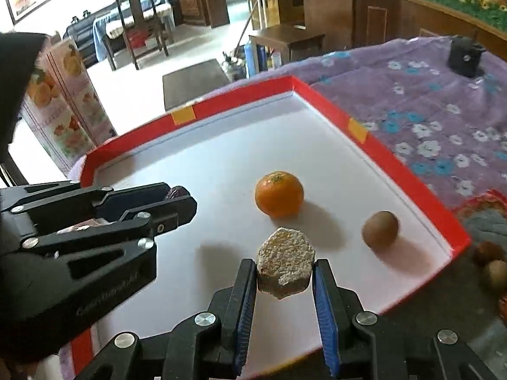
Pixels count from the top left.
(1) If someone looked at this image through the back of the sheet, on which side of the round orange @ <280, 190> would they see the kiwi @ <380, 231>, right or left?
A) left B) right
Solution: A) left
(2) Reading the image from right to left, which do you come to first, the kiwi or the round orange @ <280, 190>?
A) the kiwi B) the round orange
Solution: A) the kiwi
